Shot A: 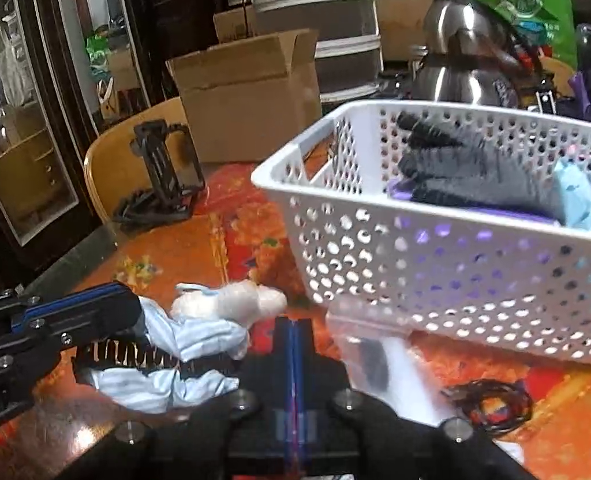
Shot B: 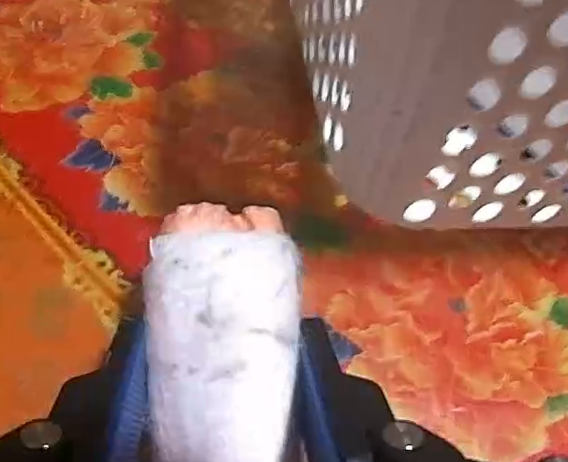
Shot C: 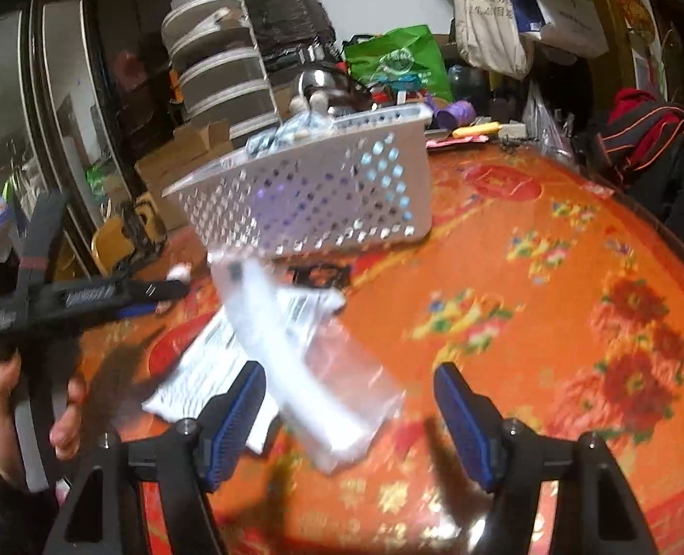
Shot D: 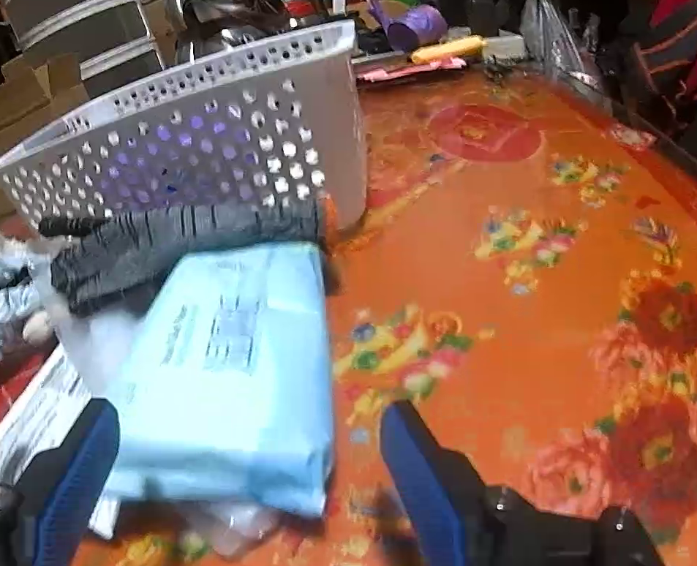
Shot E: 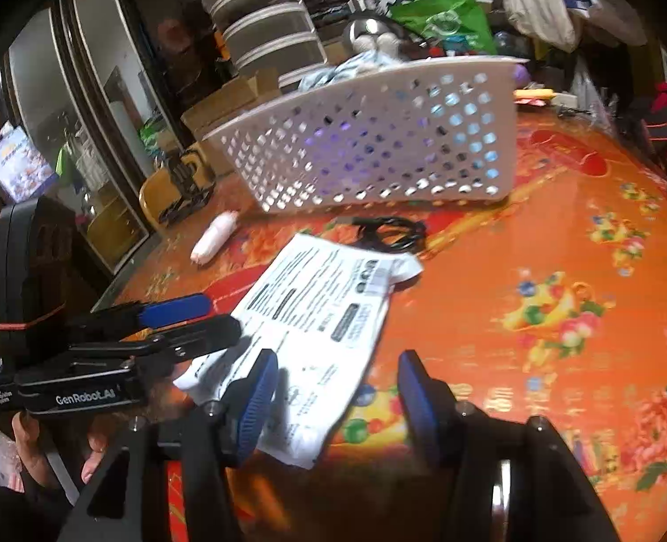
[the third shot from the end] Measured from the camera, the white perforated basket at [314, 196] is 26 cm away.
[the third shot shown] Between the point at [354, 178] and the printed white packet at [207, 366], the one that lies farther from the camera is the point at [354, 178].
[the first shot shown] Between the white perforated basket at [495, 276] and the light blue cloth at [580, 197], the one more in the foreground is the white perforated basket.
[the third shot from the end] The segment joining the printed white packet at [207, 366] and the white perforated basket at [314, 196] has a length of 17 cm.
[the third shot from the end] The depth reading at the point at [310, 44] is 88 cm.
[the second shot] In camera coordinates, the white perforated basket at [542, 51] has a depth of 10 cm.
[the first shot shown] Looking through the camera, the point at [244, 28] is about 100 cm away.
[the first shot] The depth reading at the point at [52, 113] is 68 cm.
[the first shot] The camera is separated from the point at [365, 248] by 21 cm.
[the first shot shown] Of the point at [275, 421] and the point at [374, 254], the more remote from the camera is the point at [374, 254].
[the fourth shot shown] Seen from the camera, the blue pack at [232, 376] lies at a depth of 16 cm.
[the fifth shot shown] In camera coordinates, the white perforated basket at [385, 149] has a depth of 19 cm.
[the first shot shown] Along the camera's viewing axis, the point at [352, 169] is 37 cm out.
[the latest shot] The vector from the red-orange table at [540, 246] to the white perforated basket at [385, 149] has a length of 14 cm.
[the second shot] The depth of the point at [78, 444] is 7 cm.
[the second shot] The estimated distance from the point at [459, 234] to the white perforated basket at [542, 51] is 9 cm.
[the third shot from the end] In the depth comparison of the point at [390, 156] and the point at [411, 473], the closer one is the point at [411, 473].
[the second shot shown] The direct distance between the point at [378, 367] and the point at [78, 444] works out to 9 cm.
